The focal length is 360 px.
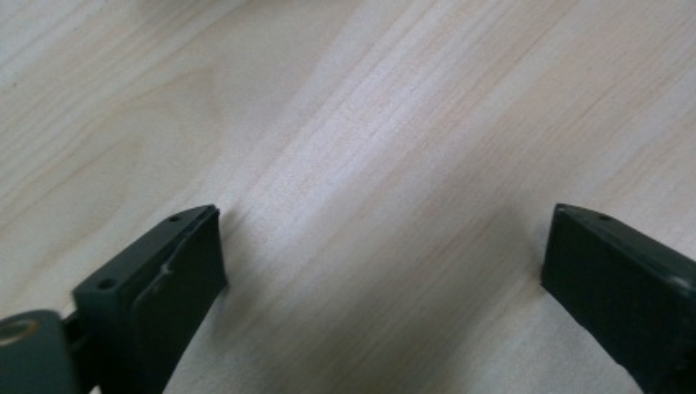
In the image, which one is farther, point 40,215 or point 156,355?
point 40,215

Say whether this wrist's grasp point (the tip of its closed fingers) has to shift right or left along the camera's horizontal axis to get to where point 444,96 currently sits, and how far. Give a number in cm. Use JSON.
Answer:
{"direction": "right", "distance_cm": 1.8}

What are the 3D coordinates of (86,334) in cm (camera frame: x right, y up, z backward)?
(-4.0, -2.1, -5.4)

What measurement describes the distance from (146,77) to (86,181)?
0.114ft

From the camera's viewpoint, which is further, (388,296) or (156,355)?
(388,296)

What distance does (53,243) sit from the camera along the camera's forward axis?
98 mm

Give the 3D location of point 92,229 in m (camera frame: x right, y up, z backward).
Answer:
(-0.071, -0.009, -0.099)

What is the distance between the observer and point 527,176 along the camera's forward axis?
0.103 metres

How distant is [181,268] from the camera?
6.8 centimetres

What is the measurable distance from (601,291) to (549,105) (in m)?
0.059

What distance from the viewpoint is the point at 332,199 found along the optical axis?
101 millimetres

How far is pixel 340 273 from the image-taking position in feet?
0.323

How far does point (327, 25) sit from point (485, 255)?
0.083 m

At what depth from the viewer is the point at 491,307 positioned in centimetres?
9.8

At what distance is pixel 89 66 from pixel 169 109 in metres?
0.028

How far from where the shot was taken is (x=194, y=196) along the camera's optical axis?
0.101m

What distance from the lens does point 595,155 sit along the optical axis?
0.343 ft

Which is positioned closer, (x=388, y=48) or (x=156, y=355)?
(x=156, y=355)

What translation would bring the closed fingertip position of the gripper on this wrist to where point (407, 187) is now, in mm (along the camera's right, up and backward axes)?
(7, 9, 11)

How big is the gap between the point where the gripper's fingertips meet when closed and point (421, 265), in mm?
21

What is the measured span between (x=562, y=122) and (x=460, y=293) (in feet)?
0.195

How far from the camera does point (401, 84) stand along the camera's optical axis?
106mm

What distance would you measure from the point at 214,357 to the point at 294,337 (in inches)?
0.87

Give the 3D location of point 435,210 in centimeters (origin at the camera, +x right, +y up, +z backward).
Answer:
(2.5, -0.4, -10.1)

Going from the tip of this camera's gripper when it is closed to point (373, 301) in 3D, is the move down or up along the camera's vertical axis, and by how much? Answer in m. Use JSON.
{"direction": "down", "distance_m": 0.022}
